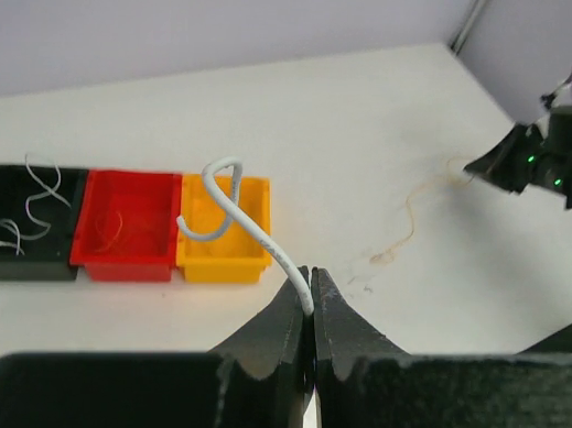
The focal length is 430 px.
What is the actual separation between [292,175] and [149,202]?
234 mm

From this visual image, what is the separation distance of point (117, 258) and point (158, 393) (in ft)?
1.761

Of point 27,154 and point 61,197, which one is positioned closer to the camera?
point 61,197

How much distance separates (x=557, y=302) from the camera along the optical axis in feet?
2.245

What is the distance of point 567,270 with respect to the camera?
0.723 meters

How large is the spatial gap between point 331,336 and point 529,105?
3.445ft

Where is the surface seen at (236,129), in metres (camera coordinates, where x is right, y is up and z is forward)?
(-0.087, 0.150, 0.777)

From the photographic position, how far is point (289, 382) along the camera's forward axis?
46 mm

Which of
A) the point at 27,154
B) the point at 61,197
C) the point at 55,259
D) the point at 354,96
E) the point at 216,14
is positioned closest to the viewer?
the point at 55,259

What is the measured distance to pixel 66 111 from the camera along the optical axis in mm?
740

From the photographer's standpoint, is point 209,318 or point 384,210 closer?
point 209,318

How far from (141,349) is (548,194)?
775 millimetres

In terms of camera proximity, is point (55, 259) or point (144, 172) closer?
point (55, 259)

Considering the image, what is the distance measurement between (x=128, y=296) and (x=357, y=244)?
13.53 inches

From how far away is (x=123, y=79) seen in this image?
800 mm

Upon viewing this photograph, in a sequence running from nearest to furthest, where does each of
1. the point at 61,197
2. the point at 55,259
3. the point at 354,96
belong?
the point at 55,259 → the point at 61,197 → the point at 354,96

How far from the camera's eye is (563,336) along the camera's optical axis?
0.652 metres

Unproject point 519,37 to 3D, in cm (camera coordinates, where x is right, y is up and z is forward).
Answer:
(51.6, 39.0, 92.5)

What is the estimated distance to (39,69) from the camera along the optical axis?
0.728m

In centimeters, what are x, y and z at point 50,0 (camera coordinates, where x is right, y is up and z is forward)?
(-34.1, 30.9, 65.2)

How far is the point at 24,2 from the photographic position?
2.102 ft

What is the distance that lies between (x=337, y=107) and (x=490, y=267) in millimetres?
414

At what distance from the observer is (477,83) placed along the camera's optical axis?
982 millimetres
